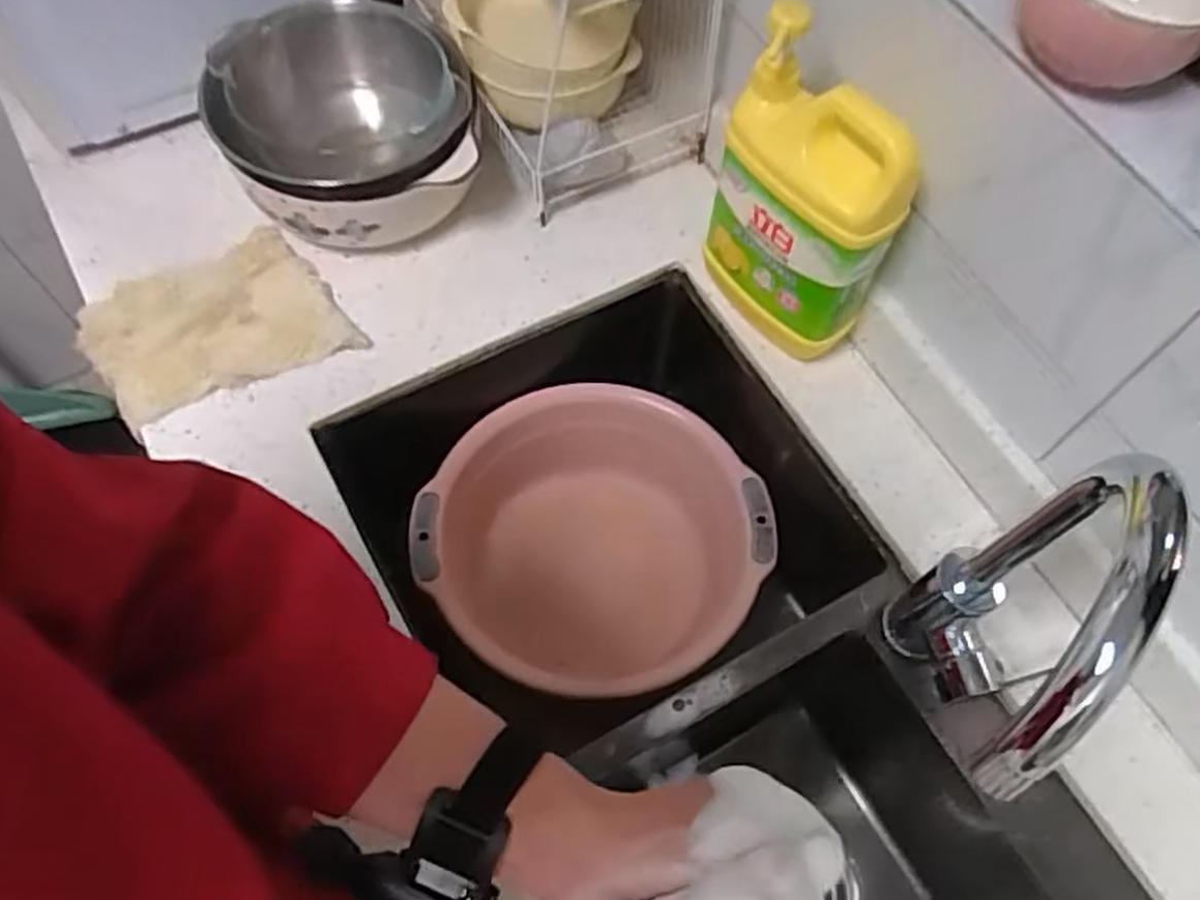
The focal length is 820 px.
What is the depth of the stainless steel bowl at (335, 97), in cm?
74.7
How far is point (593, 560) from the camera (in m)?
0.750
